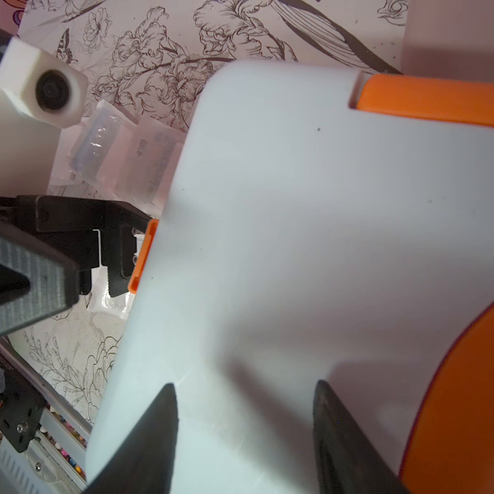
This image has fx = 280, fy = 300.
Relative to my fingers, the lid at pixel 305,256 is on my right.
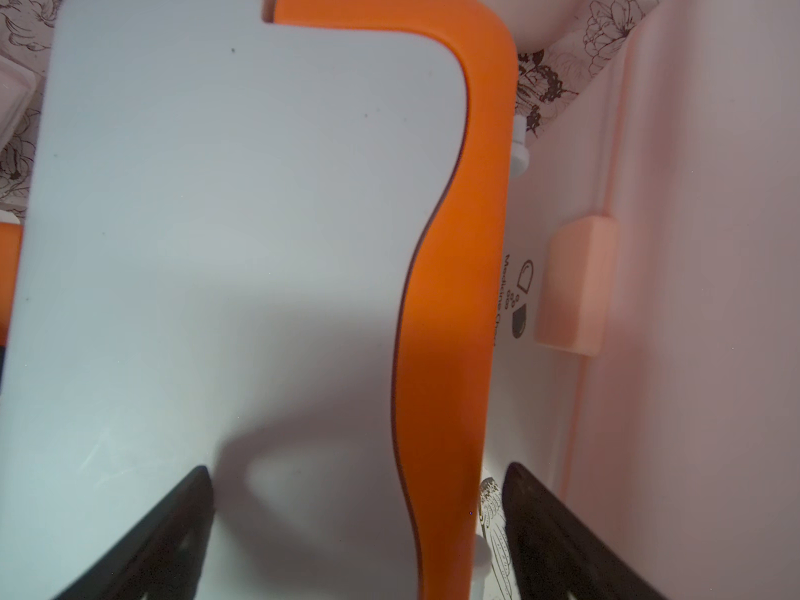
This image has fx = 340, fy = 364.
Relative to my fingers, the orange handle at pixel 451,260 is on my right.
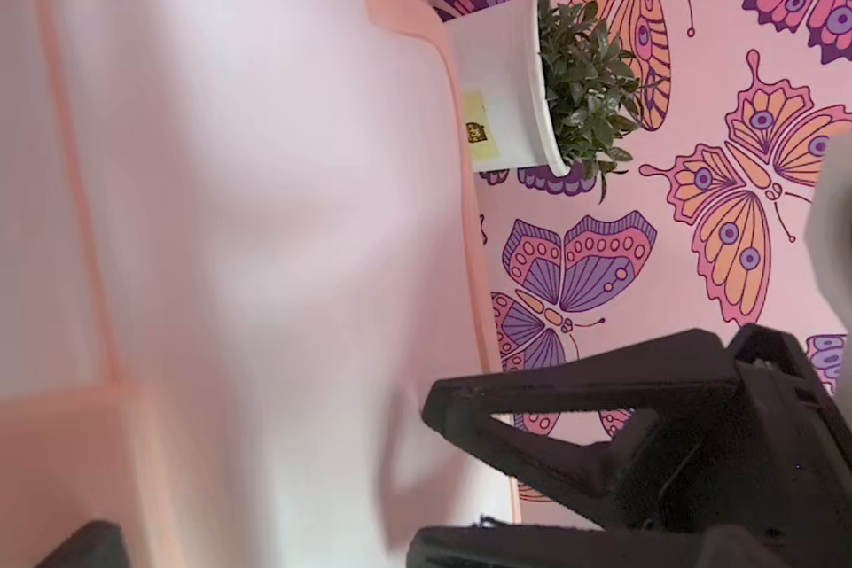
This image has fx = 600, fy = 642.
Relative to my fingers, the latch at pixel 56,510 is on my left.
